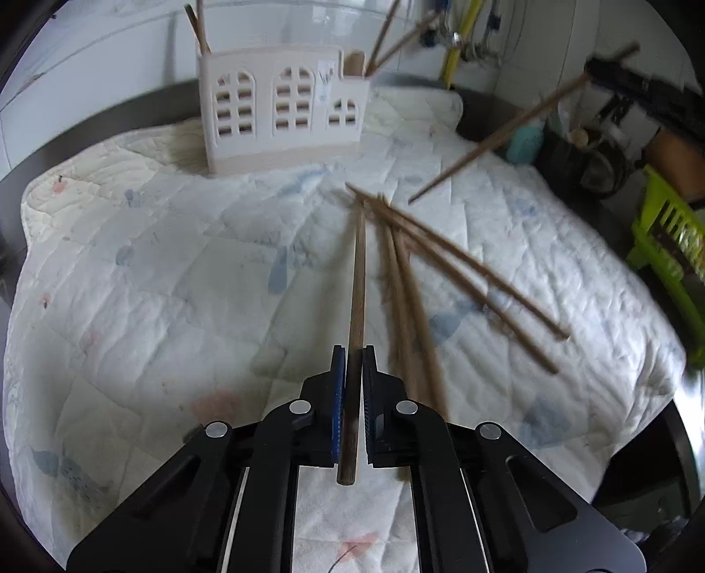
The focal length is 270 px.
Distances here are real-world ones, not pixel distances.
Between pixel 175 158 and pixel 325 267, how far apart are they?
26.6 cm

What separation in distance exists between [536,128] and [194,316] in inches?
24.87

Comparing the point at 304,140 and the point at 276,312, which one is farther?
the point at 304,140

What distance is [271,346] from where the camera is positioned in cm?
14.1

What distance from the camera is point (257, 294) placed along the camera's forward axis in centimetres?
16.2

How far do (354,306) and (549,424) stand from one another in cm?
14.7

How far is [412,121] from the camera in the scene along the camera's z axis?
16.72 inches

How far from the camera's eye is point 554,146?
38.5 centimetres

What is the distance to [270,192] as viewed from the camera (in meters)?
0.242

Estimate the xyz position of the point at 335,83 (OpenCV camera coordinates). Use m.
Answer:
(-0.020, -0.217, 0.233)

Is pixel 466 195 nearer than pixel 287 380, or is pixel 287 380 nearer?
pixel 287 380

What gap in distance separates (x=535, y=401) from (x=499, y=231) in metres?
0.179

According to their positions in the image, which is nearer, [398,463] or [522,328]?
[398,463]

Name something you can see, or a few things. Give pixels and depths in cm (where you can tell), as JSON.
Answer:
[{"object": "white utensil holder", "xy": [282, 110], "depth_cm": 23.3}, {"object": "quilted cloth", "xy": [154, 287], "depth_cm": 15.2}, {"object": "green plastic stool", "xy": [670, 247]}]

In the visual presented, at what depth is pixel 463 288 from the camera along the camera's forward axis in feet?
0.618

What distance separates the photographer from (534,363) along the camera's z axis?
0.496ft

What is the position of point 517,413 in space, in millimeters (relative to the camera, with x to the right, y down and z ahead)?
(97, 76, 127)

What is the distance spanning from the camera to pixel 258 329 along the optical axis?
0.146 meters
